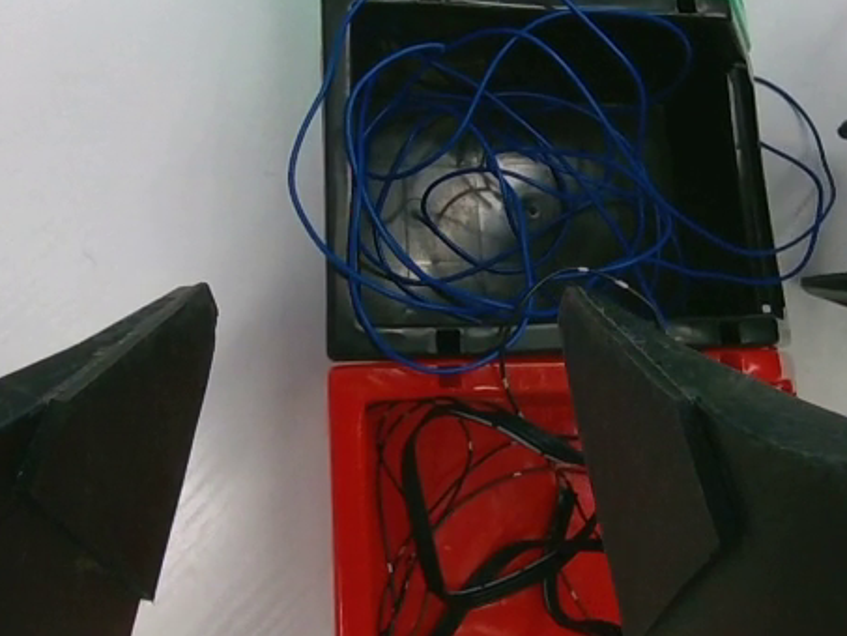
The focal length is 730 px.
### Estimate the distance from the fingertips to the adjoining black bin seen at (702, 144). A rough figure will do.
8 inches

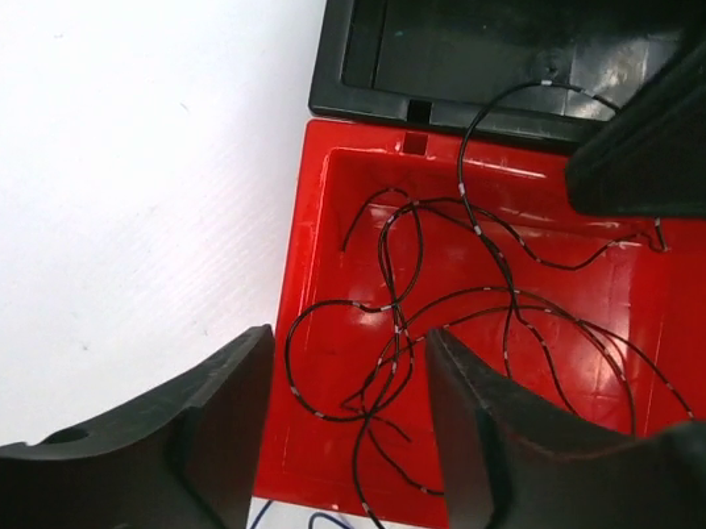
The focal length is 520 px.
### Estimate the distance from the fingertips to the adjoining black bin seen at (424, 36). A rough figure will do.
6 inches

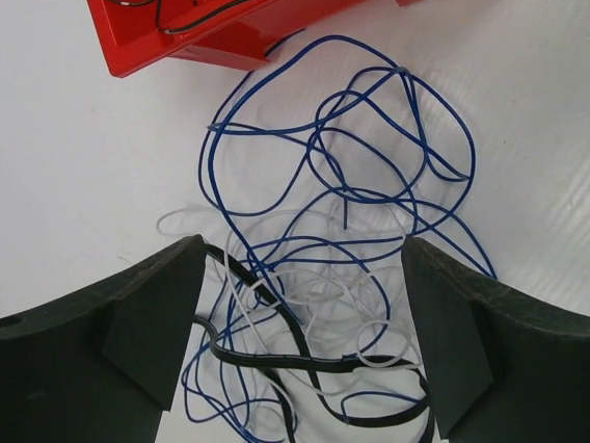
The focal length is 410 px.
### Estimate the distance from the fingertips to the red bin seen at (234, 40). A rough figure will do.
4 inches

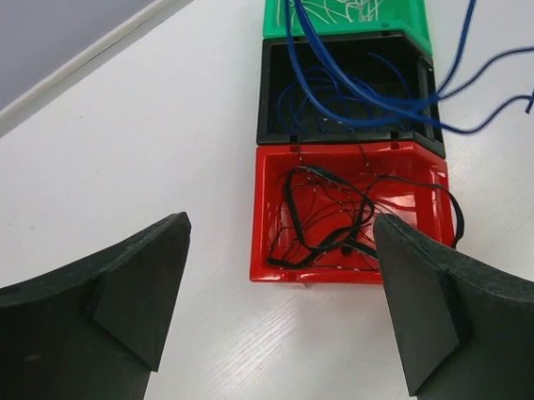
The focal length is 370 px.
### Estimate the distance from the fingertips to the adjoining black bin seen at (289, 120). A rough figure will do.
11 inches

